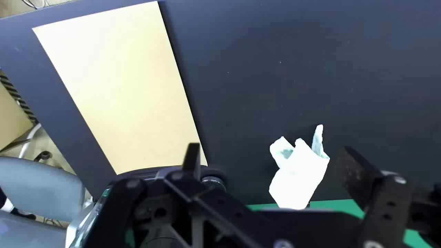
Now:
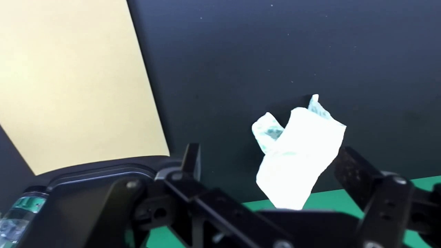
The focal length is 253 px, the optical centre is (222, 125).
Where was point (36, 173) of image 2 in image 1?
[117, 173]
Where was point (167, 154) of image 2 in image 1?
[206, 164]
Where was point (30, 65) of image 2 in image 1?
[117, 105]
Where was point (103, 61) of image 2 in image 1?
[162, 102]
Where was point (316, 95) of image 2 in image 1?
[320, 126]
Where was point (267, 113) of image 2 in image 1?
[282, 137]
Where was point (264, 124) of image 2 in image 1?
[279, 145]
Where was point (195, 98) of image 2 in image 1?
[226, 126]
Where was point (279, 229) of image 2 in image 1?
on the gripper
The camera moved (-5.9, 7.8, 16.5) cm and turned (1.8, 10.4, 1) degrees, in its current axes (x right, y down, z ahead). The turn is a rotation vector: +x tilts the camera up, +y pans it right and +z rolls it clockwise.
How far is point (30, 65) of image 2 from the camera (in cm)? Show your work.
Same point in image 1: (117, 105)
Lens distortion: small
Without the rotation = (117, 105) rotated by (-1.8, -10.4, -1) degrees = (58, 114)
Disparity in y = 114 - 65 = 49 px
Pixels from centre = 114 - 125 = -11 px
Depth = (focal length × move down - pixels from centre × move ahead) / disparity = (253 × 7.8 - (-11) × 16.5) / 49 = (1973.4 - (-181.5)) / 49 = 2154.9 / 49 = 44.0 cm
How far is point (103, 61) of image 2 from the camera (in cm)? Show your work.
Same point in image 1: (162, 102)
Lens distortion: small
Without the rotation = (162, 102) rotated by (-1.8, -10.4, -1) degrees = (111, 110)
Disparity in y = 110 - 61 = 49 px
Pixels from centre = 110 - 125 = -15 px
Depth = (focal length × move down - pixels from centre × move ahead) / disparity = (253 × 7.8 - (-15) × 16.5) / 49 = (1973.4 - (-247.5)) / 49 = 2220.9 / 49 = 45.3 cm
